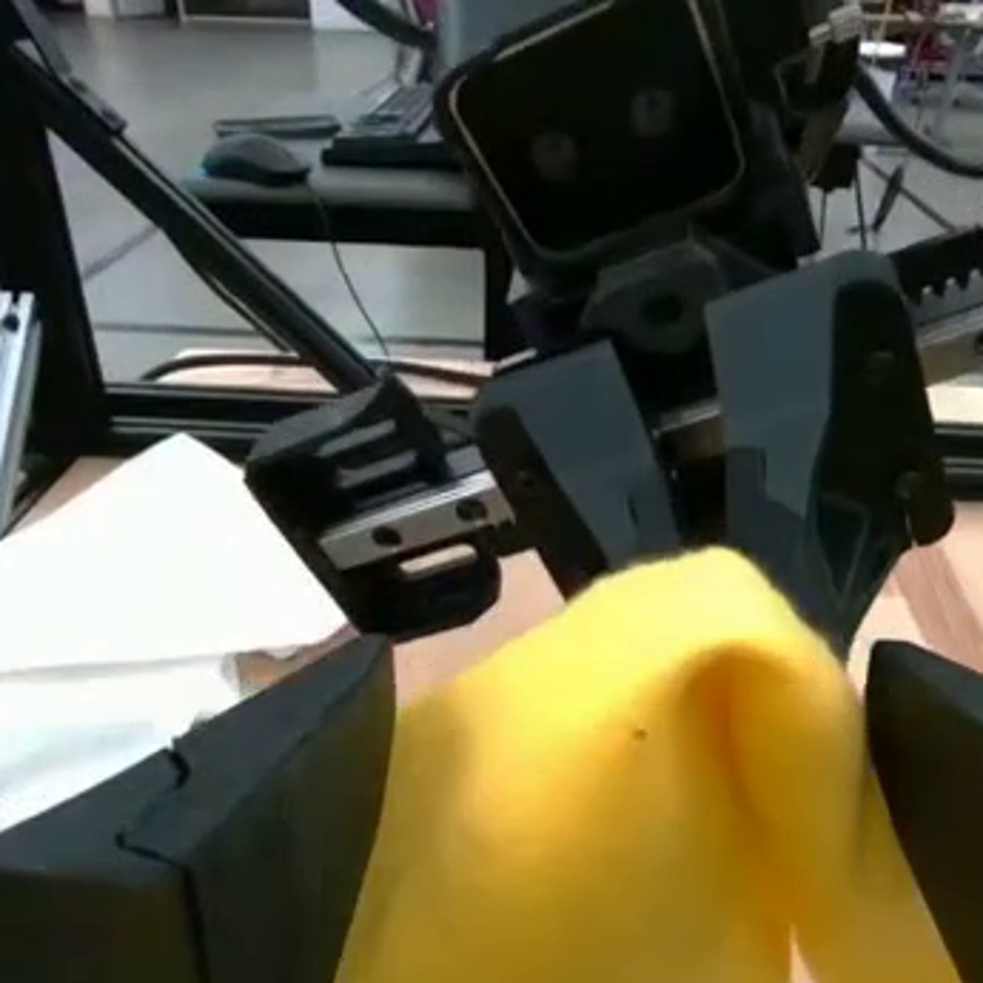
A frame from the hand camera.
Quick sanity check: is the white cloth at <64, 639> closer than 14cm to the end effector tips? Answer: No.
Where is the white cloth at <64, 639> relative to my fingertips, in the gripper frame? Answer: Left 21.4cm; down 12.9cm; forward 25.0cm.
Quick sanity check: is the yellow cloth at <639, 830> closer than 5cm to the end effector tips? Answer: Yes.
